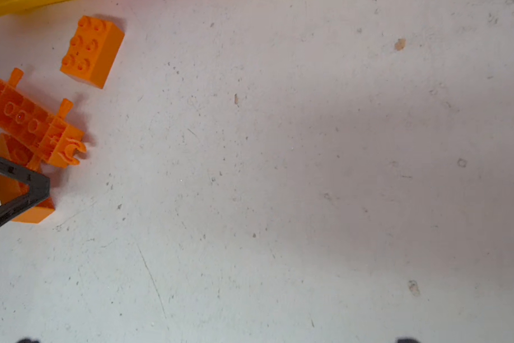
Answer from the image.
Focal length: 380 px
Give me the width of the orange brick near (97, 40), please.
Approximately 0.036 meters
Depth of the orange brick near (97, 40) from the viewer?
Approximately 0.298 meters
